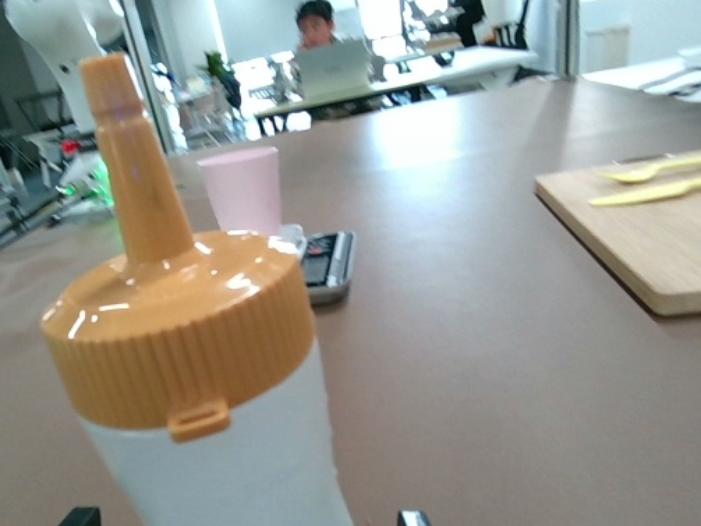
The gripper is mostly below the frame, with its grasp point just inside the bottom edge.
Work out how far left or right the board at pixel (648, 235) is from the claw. It's 297 millimeters to the right.
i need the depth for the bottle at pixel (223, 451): That's 92 millimeters.
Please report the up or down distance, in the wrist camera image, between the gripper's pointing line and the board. Approximately 102 millimeters up.
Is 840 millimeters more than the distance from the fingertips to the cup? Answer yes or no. Yes
